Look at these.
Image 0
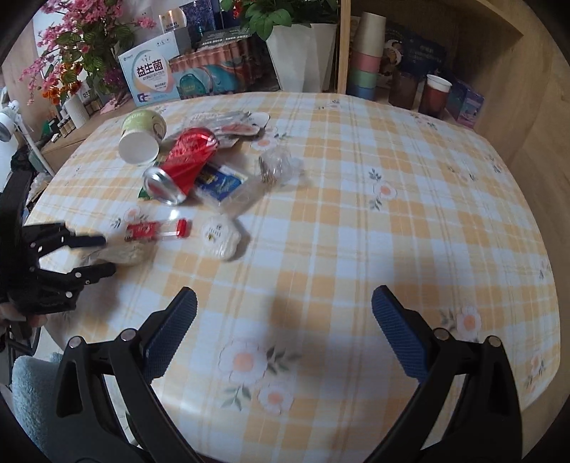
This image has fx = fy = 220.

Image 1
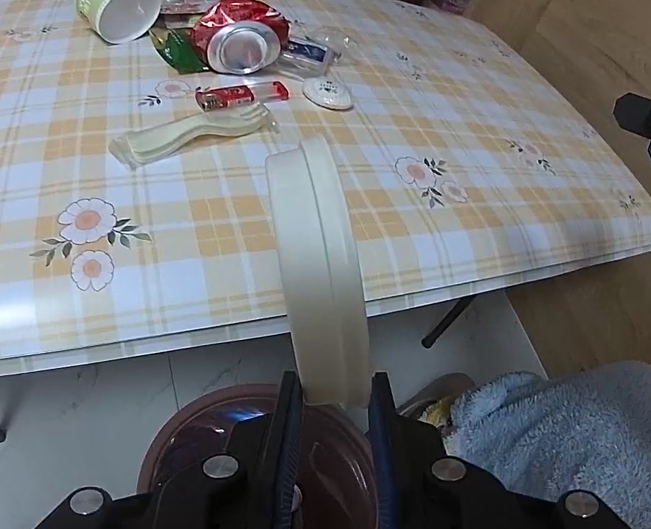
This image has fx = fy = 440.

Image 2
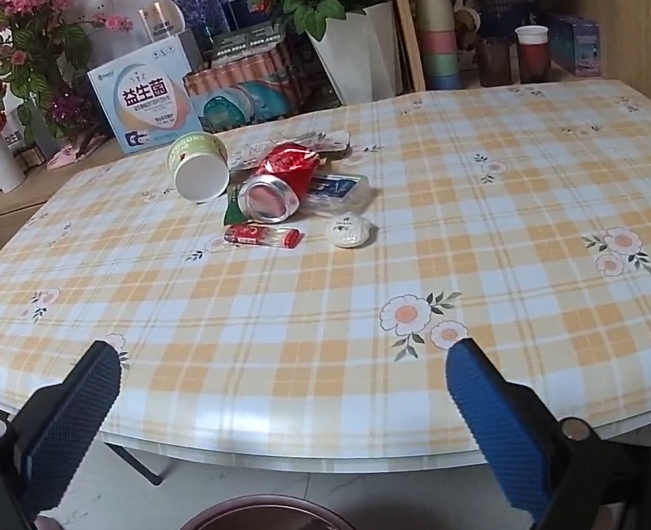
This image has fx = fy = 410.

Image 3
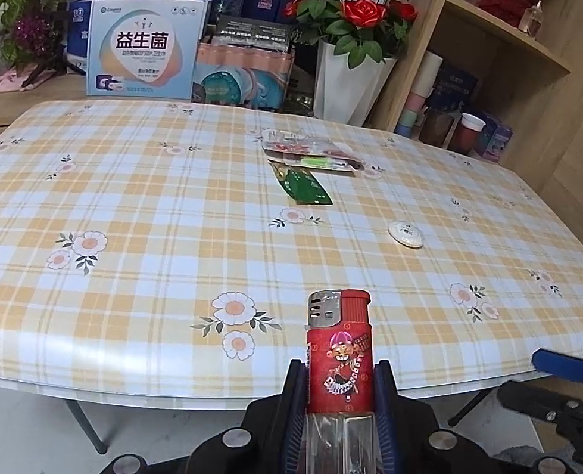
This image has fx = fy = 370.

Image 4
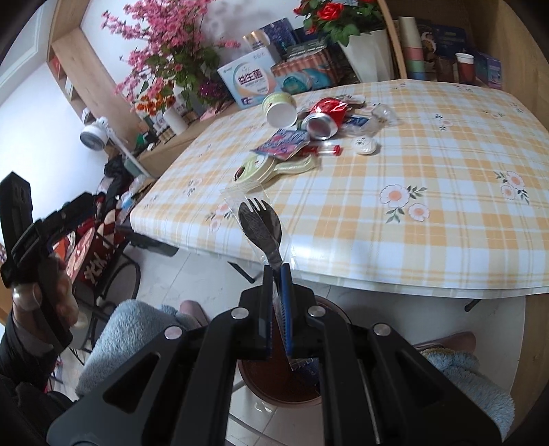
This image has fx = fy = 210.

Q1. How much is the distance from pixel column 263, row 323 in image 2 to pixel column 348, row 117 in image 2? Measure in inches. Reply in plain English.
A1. Roughly 17.2 inches in a straight line.

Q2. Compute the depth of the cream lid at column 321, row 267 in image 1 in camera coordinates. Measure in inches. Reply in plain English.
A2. 4.1 inches.

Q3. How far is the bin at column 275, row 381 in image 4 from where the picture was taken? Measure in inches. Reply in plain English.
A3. Around 17.0 inches.

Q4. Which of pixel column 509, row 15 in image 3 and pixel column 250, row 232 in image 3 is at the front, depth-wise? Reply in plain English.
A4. It's pixel column 250, row 232 in image 3.

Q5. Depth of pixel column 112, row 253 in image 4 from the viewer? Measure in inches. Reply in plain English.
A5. About 57.2 inches from the camera.

